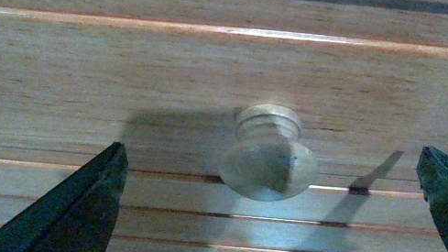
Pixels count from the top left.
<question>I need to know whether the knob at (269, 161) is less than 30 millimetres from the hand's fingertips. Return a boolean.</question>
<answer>True</answer>
